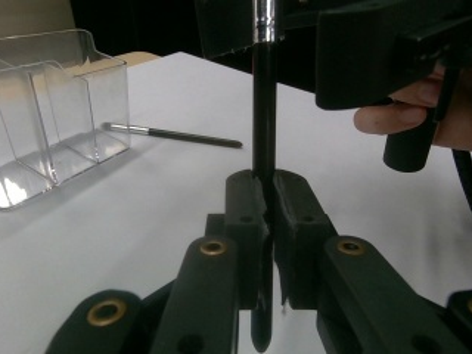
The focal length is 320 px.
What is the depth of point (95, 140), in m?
0.273
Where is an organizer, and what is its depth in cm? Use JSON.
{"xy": [25, 93], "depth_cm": 20.7}
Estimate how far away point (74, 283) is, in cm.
19.5
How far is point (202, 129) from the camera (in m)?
0.373
